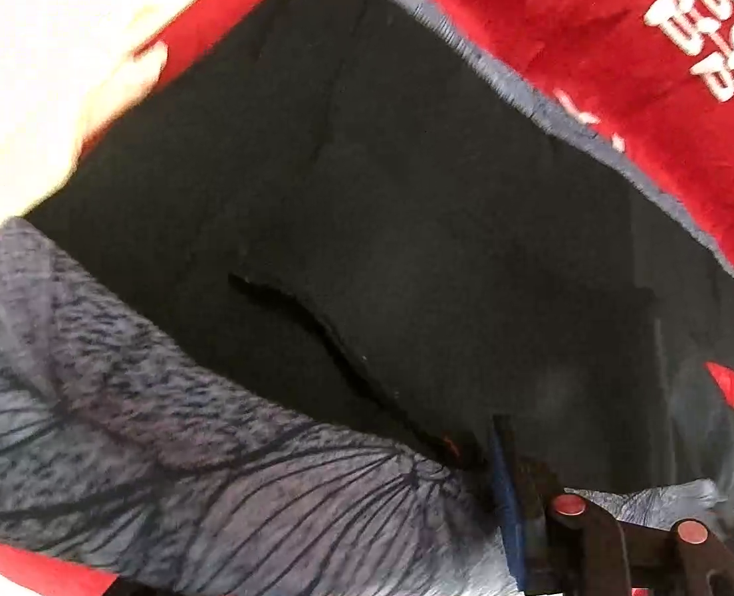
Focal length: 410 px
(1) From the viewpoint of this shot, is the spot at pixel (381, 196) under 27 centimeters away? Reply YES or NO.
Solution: YES
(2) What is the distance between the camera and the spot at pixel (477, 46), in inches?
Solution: 10.2
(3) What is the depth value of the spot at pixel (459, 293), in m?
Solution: 0.187
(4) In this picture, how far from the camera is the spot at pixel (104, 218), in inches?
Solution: 5.0
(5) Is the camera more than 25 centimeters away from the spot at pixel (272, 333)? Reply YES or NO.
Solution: NO
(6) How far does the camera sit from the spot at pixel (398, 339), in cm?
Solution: 15.8
